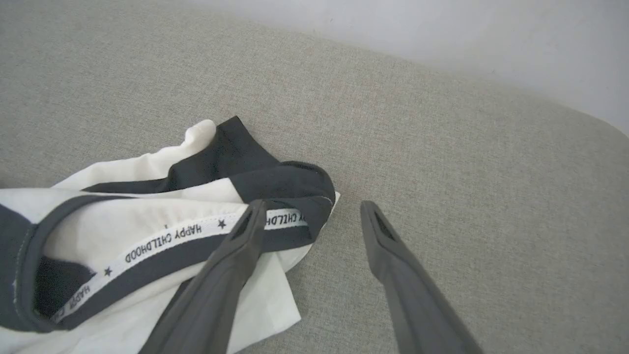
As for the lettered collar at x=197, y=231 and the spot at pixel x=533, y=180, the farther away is the spot at pixel x=533, y=180.
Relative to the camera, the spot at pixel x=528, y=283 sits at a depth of 18.9 centimeters.
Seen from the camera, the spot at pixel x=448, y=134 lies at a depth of 23.7 centimeters.
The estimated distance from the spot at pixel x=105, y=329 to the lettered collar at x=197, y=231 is 7.5 centimeters.
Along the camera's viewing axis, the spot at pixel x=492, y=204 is 21.1 centimeters out.
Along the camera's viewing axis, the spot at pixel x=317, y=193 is 15.5 centimeters out.
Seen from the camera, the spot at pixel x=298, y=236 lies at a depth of 13.5 centimeters.
